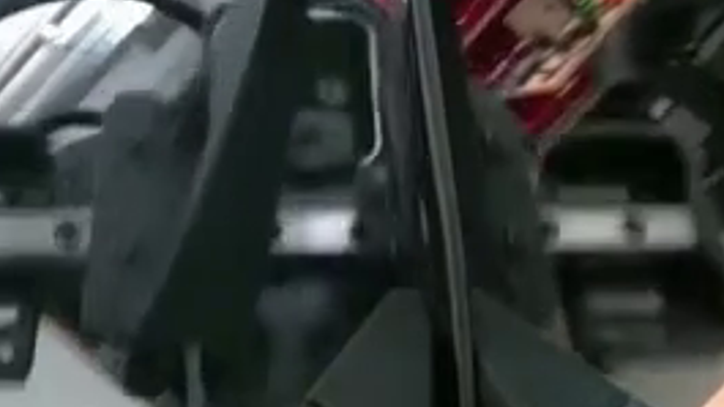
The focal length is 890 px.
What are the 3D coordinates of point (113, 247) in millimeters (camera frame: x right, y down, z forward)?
(-48, 8, 170)

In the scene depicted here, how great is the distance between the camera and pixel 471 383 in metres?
0.087

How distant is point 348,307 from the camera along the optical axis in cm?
19.1

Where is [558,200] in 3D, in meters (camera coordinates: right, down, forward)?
(0.048, -0.001, 0.219)

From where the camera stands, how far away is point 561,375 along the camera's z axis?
81mm

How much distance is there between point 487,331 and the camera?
0.091 meters

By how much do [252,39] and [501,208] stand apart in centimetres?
7.4

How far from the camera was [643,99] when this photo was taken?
318.7 centimetres

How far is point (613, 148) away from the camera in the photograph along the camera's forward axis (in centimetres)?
22.1

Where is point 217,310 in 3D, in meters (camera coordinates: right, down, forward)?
(-0.026, 0.019, 0.159)

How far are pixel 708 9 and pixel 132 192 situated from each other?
3272mm

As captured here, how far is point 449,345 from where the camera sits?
9.1 centimetres

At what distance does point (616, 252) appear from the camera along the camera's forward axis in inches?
7.96

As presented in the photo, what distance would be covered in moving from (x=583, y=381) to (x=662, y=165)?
0.155 metres

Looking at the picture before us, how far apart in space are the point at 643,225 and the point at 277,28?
0.111 meters

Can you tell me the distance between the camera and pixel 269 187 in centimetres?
14.7
